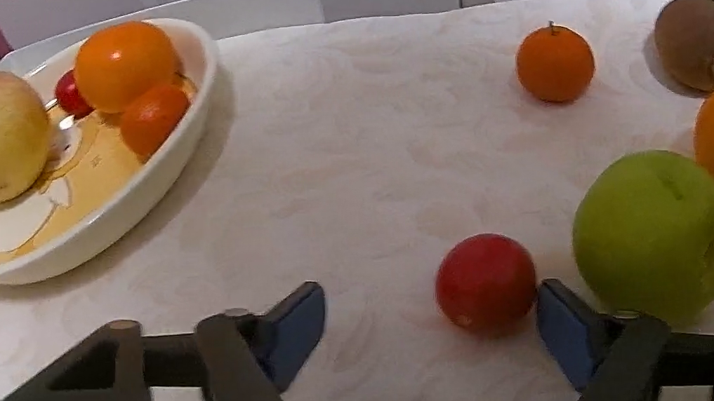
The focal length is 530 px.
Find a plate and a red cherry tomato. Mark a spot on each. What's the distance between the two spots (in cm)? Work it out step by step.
Plate: at (93, 191), depth ~ 22.4 cm
Red cherry tomato: at (487, 277), depth ~ 15.1 cm
Difference across the image ~ 18.8 cm
Depth difference = 22.4 - 15.1 = 7.3 cm
Straight-line distance = sqrt(difference across the image**2 + depth difference**2) = sqrt(18.8**2 + 7.3**2) = 20.2 cm
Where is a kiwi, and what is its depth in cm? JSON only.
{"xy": [702, 40], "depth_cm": 21.6}
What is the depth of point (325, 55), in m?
0.284
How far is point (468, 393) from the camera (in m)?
0.148
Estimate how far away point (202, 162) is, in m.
0.237
